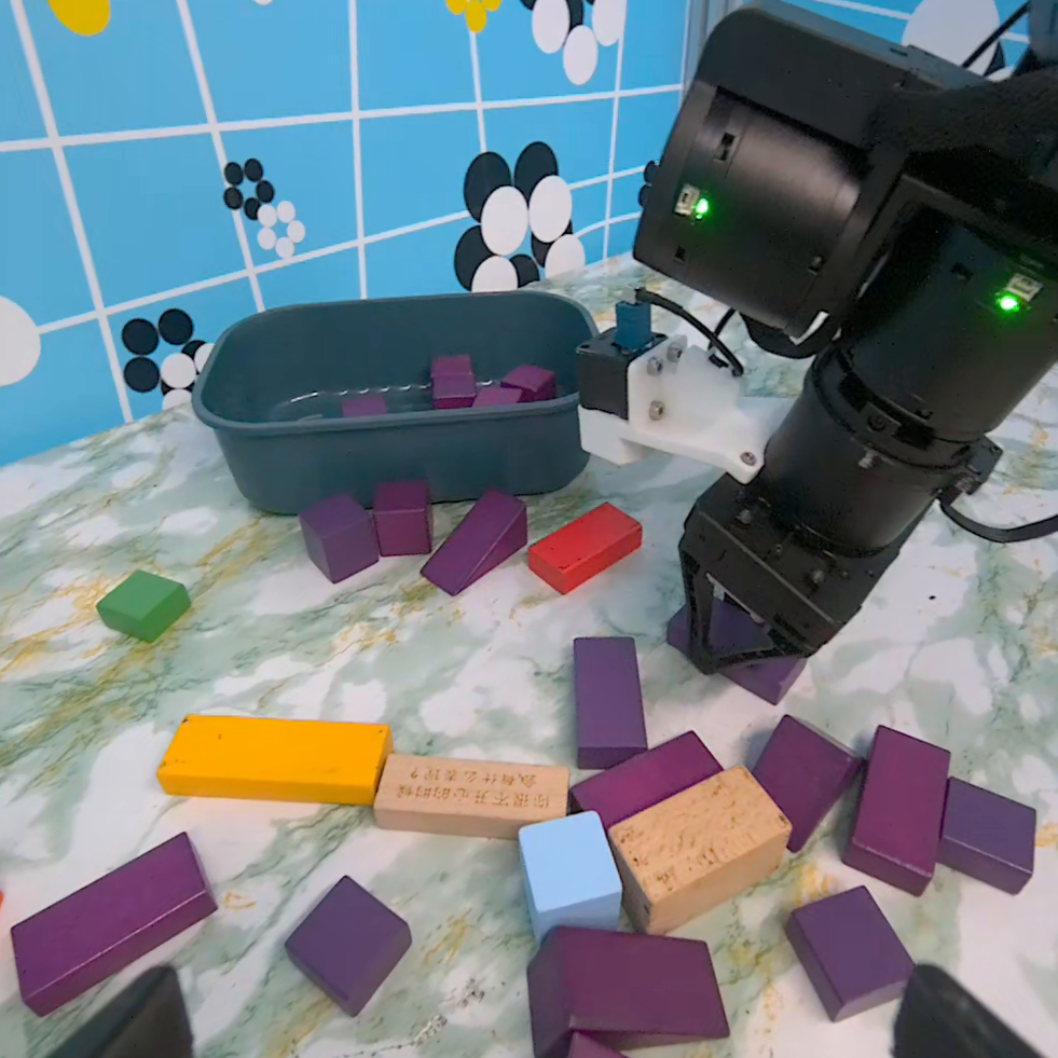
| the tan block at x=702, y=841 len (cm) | 6.3 |
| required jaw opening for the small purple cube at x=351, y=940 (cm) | 3.3 |
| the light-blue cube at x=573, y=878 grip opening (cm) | 3.1 |
